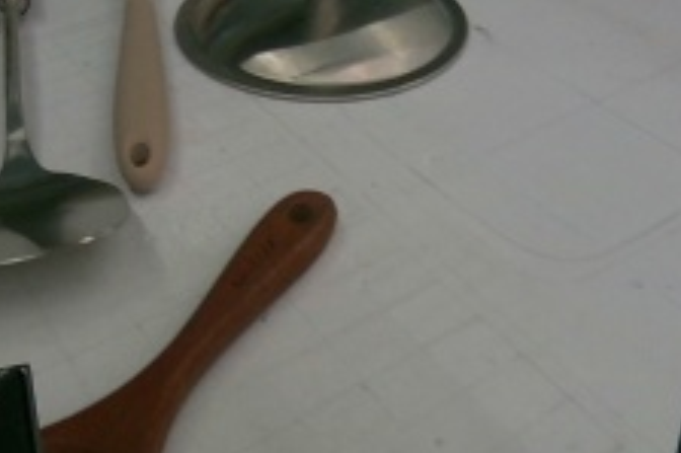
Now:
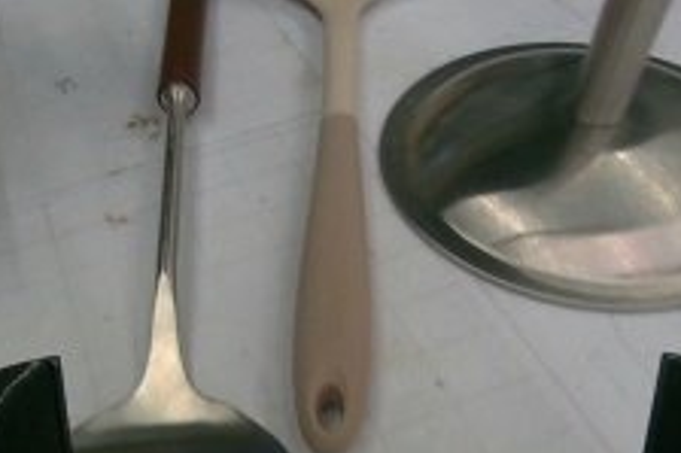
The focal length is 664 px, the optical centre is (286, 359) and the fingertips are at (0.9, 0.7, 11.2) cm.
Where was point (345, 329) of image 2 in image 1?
[147, 111]
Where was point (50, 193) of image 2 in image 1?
out of view
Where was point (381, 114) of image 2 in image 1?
[175, 5]
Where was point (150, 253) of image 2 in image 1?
[0, 100]
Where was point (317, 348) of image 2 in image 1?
[129, 124]
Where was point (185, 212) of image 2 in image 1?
[25, 72]
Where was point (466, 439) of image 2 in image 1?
[241, 175]
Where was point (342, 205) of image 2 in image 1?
[143, 44]
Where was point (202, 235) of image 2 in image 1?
[40, 88]
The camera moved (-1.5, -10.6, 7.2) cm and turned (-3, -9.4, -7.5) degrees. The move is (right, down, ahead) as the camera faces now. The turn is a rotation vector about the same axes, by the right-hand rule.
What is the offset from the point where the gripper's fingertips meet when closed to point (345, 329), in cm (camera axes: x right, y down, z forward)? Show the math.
Match in image 1: (147, 111)
Lens distortion: small
Corrected for the turn = (147, 111) rotated by (3, 9.4, 7.5) degrees = (292, 66)
Disparity in y = 66 − 329 = -263 px
Pixels from centre = 66 − 359 = -293 px
Depth = (focal length × move down − pixels from centre × move ahead) / disparity = (664 × (-10.6) − (-293) × 7.2) / (-263) = (-7038.4 − (-2109.6)) / (-263) = -4928.8 / (-263) = 18.7 cm
Right of the camera = (x − centre x) × depth / focal length = (345 − 286) × 18.7 / 664 = 1.7 cm
Down from the camera = (y − centre y) × depth / focal length = (329 − 359) × 18.7 / 664 = -0.8 cm
From the fingertips = (right, down, depth) − fingertips = (1.7, -0.8, 18.7) − (0.9, 0.7, 11.2) = (0.8, -1.5, 7.5) cm
Between the fingers? no
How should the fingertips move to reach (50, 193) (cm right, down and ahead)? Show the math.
Match in image 1: out of view, so can't triangulate
Depth by eye ≈ 25.3 cm
Right of the camera = (x − centre x) × depth / focal length = (50 − 286) × 25.3 / 664 = -9.0 cm
Down from the camera = (y − centre y) × depth / focal length = (193 − 359) × 25.3 / 664 = -6.3 cm
From the fingertips = (right, down, depth) − fingertips = (-9.0, -6.3, 25.3) − (0.9, 0.7, 11.2) = (-9.9, -7.0, 14.1) cm
Between the fingers? no
